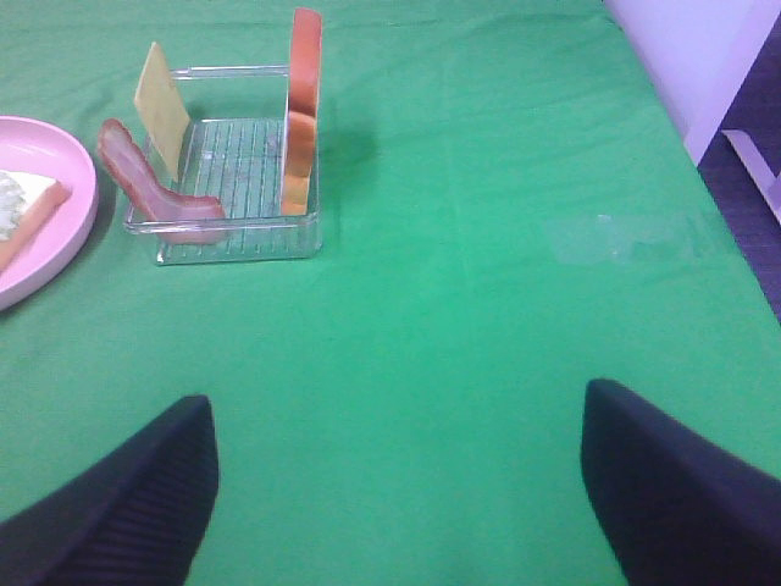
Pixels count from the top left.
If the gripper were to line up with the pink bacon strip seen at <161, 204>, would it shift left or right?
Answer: left
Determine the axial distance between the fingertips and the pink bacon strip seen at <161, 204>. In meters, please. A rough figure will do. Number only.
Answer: 0.34
